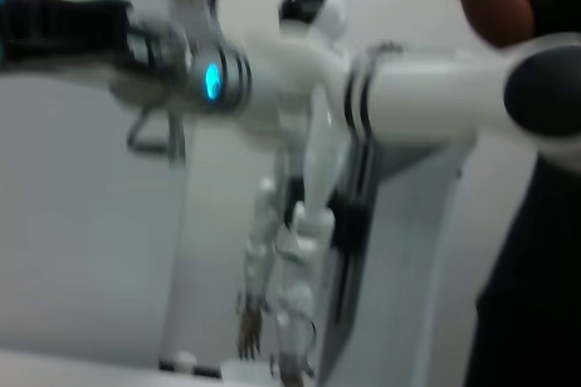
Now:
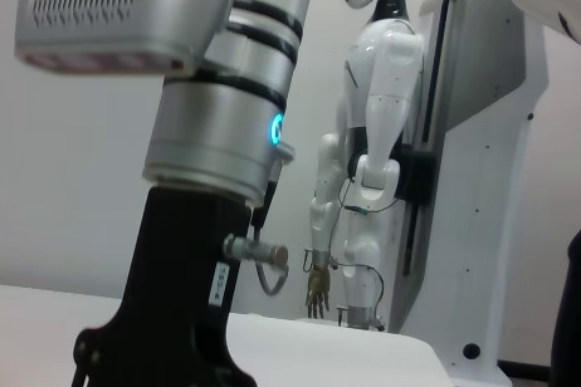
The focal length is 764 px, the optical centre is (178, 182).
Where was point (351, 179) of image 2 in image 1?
[287, 227]
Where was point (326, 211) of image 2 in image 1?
[261, 257]
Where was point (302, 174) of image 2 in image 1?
[241, 213]
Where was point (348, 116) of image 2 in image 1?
[286, 164]
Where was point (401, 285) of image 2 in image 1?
[333, 332]
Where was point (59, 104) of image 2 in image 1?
[3, 156]
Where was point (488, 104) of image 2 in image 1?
[419, 160]
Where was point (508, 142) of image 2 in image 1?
[437, 197]
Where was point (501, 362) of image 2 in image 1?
out of view
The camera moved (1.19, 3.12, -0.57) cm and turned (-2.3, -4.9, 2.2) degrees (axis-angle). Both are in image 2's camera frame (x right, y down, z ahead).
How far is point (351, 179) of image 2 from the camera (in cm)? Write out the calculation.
In image 1: (287, 227)
Lens distortion: small
With the camera's turn undone = (287, 227) rotated by (2.3, 4.9, -2.2) degrees = (356, 191)
Parallax in y = 191 − 179 = 12 px
Pixels from centre = 191 − 182 = 9 px
Depth = (focal length × move down − pixels from centre × move ahead) / parallax = (764 × 3.12 − 9 × (-0.57)) / 12 = (2383.68 − (-5.13)) / 12 = 2388.81 / 12 = 199.1 cm
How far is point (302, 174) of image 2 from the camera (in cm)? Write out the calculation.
In image 1: (241, 213)
Lens distortion: small
With the camera's turn undone = (241, 213) rotated by (2.3, 4.9, -2.2) degrees = (308, 179)
Parallax in x = 308 − 302 = 6 px, too small to triangulate
Depth by eye ≈ 264.6 cm
